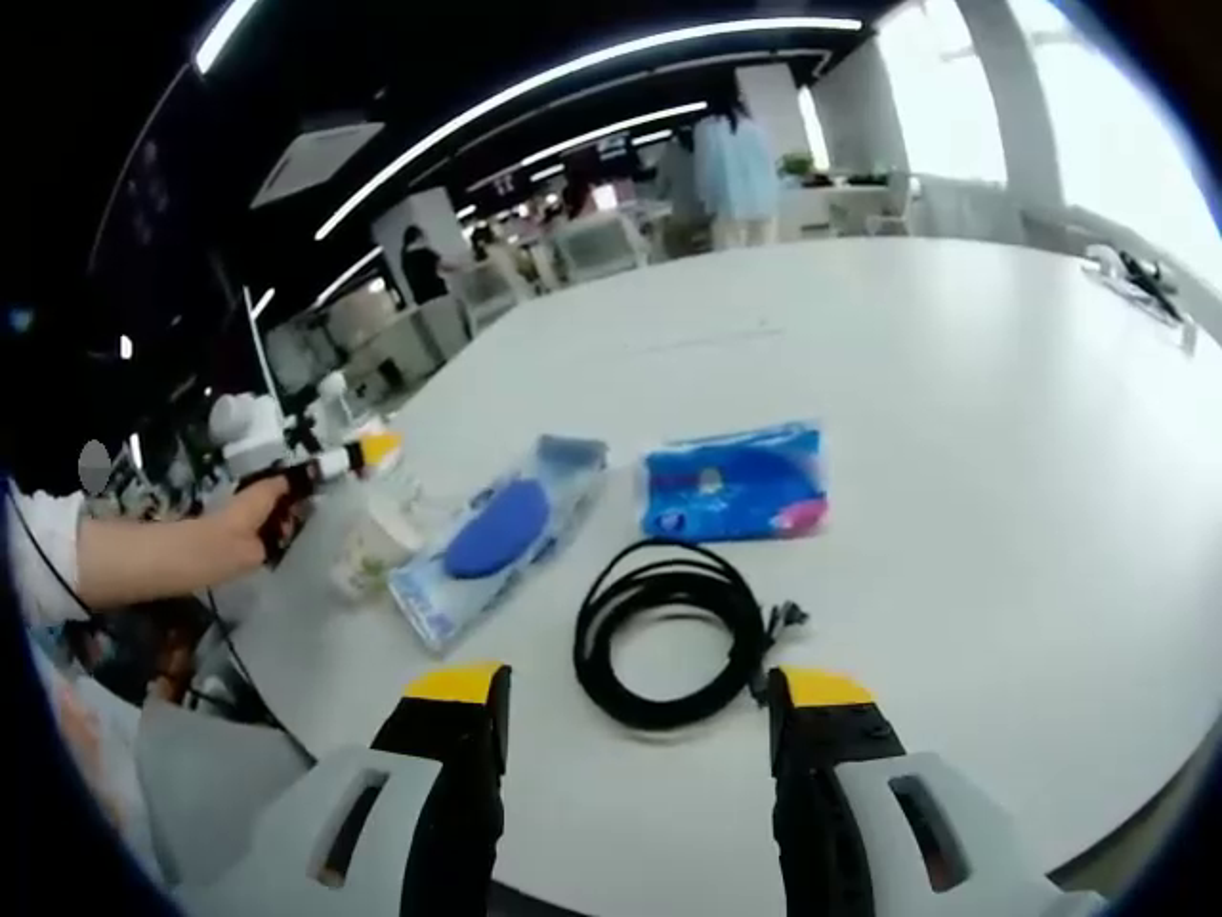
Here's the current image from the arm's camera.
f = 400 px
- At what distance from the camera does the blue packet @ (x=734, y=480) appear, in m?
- ~0.283 metres
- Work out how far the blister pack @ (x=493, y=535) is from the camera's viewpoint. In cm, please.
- ~31.7 centimetres
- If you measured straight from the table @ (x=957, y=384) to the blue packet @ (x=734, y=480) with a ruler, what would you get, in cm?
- ~26.3 centimetres
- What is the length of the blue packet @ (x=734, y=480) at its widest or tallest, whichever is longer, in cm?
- ~12.8 centimetres
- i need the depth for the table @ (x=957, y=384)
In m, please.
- ~0.292 metres
